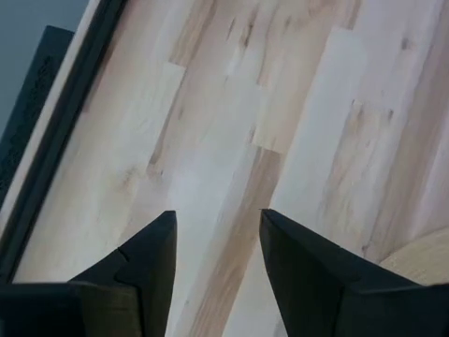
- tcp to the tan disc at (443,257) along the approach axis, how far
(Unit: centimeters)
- 13.6 centimetres in the pointing direction.
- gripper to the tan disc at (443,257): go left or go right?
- Right, no doubt.
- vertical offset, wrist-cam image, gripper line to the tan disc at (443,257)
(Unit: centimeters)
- 11.3 centimetres down in the wrist view.
